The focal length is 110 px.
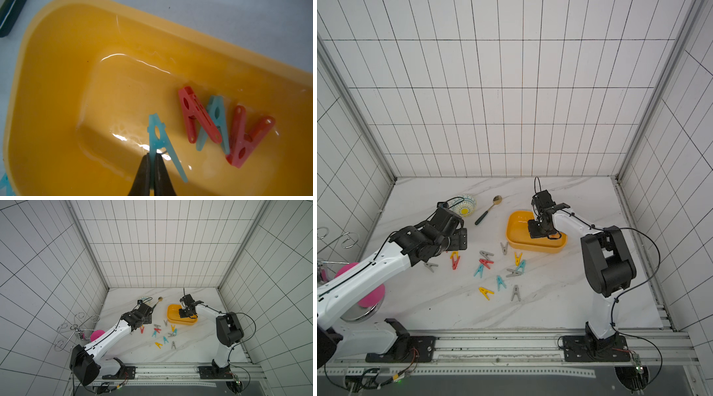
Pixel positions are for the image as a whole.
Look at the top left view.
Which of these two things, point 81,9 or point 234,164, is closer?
point 81,9

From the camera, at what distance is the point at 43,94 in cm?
9.7

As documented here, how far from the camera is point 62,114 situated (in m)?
0.120

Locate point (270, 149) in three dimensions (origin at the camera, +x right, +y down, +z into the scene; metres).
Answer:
(0.121, 0.049, 0.113)

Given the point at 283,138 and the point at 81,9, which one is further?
the point at 283,138

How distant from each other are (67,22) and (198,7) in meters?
0.124

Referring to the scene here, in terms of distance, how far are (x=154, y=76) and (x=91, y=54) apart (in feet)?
0.239

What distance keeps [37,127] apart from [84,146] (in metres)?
0.056

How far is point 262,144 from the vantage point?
0.373 ft

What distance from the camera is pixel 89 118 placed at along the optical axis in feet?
0.468

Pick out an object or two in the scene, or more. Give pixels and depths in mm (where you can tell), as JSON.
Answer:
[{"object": "storage box", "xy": [50, 84], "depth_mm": 99}, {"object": "teal clothespin", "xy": [158, 135]}]

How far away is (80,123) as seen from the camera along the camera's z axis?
14.2 cm

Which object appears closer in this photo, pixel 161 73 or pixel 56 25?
pixel 56 25

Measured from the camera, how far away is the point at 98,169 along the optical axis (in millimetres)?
135

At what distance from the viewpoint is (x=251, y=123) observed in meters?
0.112

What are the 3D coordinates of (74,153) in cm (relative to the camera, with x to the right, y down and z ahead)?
(-9.5, 6.3, 13.2)

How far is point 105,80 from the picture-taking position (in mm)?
136

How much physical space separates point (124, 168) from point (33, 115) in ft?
0.353
